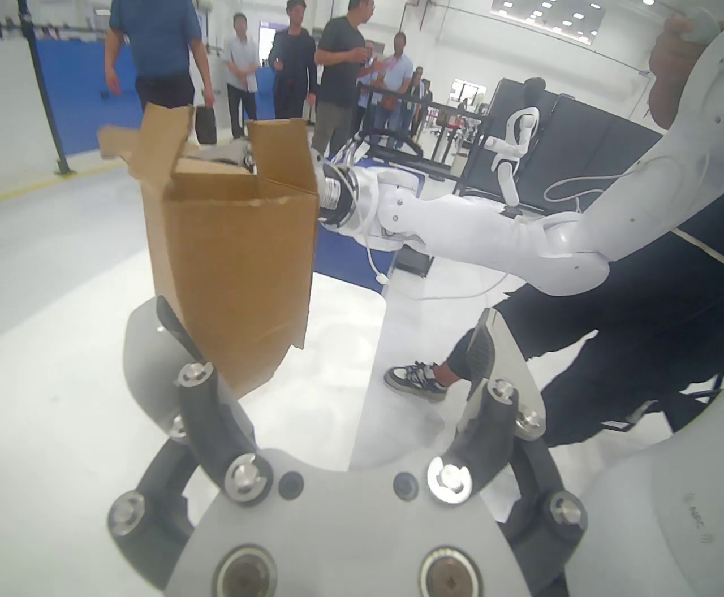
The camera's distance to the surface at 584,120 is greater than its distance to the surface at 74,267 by 1.70 m.
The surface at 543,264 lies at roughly 0.36 m from the camera.
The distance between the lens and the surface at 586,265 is 0.35 m.
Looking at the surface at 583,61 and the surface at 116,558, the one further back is the surface at 583,61.
